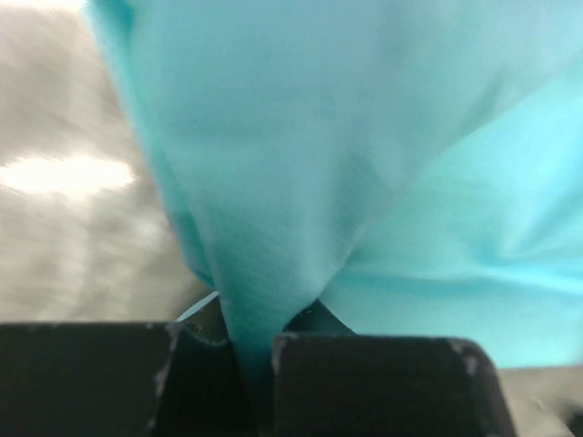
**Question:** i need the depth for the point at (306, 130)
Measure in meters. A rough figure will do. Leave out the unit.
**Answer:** 0.13

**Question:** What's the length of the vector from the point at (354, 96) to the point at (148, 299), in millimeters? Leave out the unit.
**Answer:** 124

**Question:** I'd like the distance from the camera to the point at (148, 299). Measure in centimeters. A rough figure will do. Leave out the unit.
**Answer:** 16

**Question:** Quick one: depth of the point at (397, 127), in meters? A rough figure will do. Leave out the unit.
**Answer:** 0.14

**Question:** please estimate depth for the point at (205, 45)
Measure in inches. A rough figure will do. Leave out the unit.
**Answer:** 5

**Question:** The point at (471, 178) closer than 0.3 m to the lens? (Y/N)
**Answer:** Y

